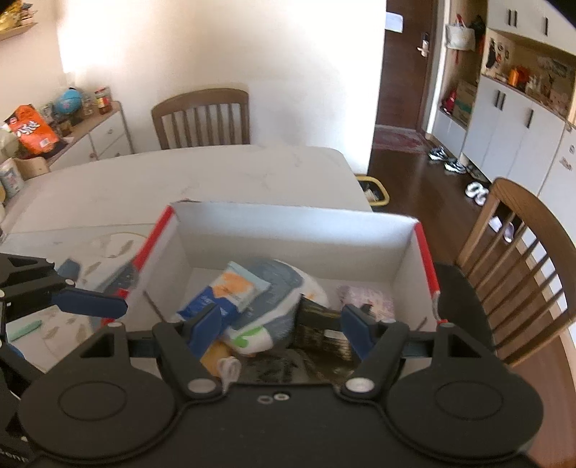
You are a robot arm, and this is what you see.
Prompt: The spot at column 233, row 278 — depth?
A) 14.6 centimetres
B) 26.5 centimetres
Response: B

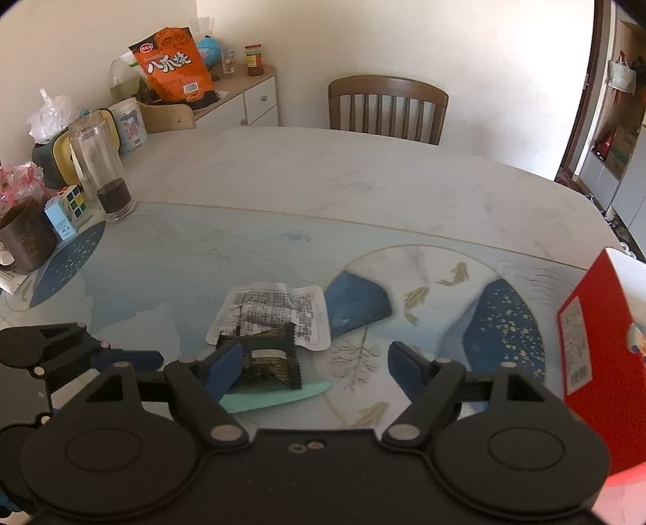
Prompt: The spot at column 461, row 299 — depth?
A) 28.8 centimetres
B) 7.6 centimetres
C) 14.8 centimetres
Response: A

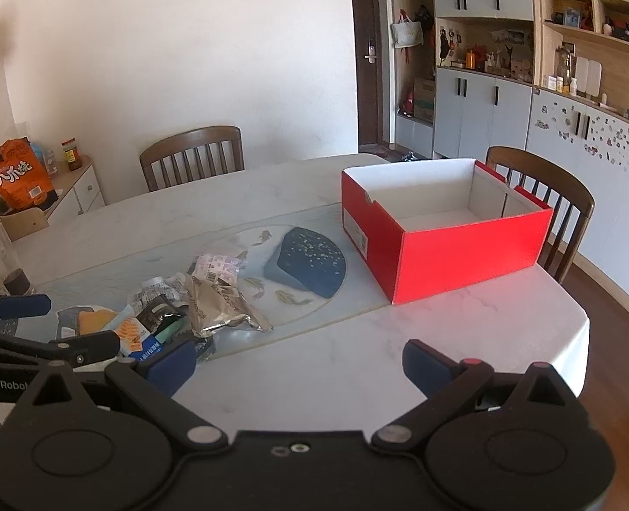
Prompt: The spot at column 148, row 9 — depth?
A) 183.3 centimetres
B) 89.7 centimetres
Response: B

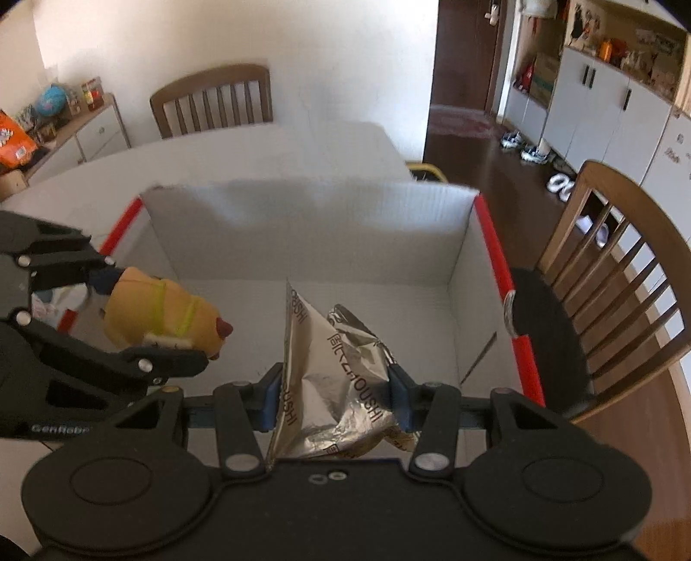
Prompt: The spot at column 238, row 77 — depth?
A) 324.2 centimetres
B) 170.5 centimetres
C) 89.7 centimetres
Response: C

